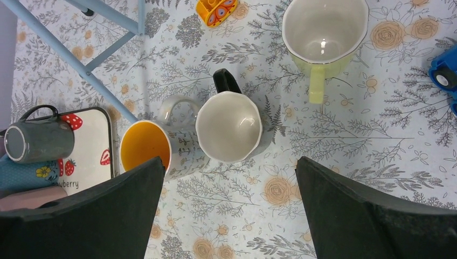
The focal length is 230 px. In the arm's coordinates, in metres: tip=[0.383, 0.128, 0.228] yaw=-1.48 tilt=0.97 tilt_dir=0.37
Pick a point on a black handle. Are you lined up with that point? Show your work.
Black handle: at (226, 83)
Spot straight below the gripper: (285, 149)
Offset right in the picture ≈ -0.055 m
Offset up in the picture ≈ 0.083 m
Picture right, in the arm's axes = (cos(yaw), sin(yaw)) = (cos(-1.48), sin(-1.48)) = (0.091, -0.996)
Picture up, in the arm's axes = (-sin(yaw), cos(yaw)) = (0.996, 0.091)
Move = offset right × picture right + offset up × picture up = -0.055 × (0.091, -0.996) + 0.083 × (0.996, 0.091) = (0.078, 0.062) m
Target = tip + move = (0.383, 0.128) + (0.078, 0.062) = (0.461, 0.190) m
Length of the move = √(0.078² + 0.062²) = 0.100 m
Lined up (within 0.02 m)? 0.100 ≥ 0.02, so no
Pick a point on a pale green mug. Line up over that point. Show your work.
Pale green mug: at (324, 24)
Spot straight below the gripper: (285, 149)
Offset right in the picture ≈ 0.059 m
Offset up in the picture ≈ 0.175 m
Picture right, in the arm's axes = (cos(yaw), sin(yaw)) = (cos(-1.48), sin(-1.48)) = (0.091, -0.996)
Picture up, in the arm's axes = (-sin(yaw), cos(yaw)) = (0.996, 0.091)
Move = offset right × picture right + offset up × picture up = 0.059 × (0.091, -0.996) + 0.175 × (0.996, 0.091) = (0.180, -0.043) m
Target = tip + move = (0.383, 0.128) + (0.180, -0.043) = (0.563, 0.085) m
Length of the move = √(0.180² + (-0.043)²) = 0.185 m
Already lined up (within 0.02 m)? 0.185 ≥ 0.02, so no
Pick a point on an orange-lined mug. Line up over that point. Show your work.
Orange-lined mug: at (153, 138)
Spot straight below the gripper: (285, 149)
Offset right in the picture ≈ -0.188 m
Offset up in the picture ≈ 0.017 m
Picture right, in the arm's axes = (cos(yaw), sin(yaw)) = (cos(-1.48), sin(-1.48)) = (0.091, -0.996)
Picture up, in the arm's axes = (-sin(yaw), cos(yaw)) = (0.996, 0.091)
Move = offset right × picture right + offset up × picture up = -0.188 × (0.091, -0.996) + 0.017 × (0.996, 0.091) = (0.000, 0.189) m
Target = tip + move = (0.383, 0.128) + (0.000, 0.189) = (0.383, 0.317) m
Length of the move = √(0.000² + 0.189²) = 0.189 m
Already lined up (within 0.02 m)? 0.189 ≥ 0.02, so no
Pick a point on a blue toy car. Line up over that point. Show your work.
Blue toy car: at (443, 69)
Spot straight below the gripper: (285, 149)
Offset right in the picture ≈ 0.179 m
Offset up in the picture ≈ 0.091 m
Picture right, in the arm's axes = (cos(yaw), sin(yaw)) = (cos(-1.48), sin(-1.48)) = (0.091, -0.996)
Picture up, in the arm's axes = (-sin(yaw), cos(yaw)) = (0.996, 0.091)
Move = offset right × picture right + offset up × picture up = 0.179 × (0.091, -0.996) + 0.091 × (0.996, 0.091) = (0.107, -0.170) m
Target = tip + move = (0.383, 0.128) + (0.107, -0.170) = (0.490, -0.042) m
Length of the move = √(0.107² + (-0.170)²) = 0.201 m
Already lined up (within 0.02 m)? 0.201 ≥ 0.02, so no
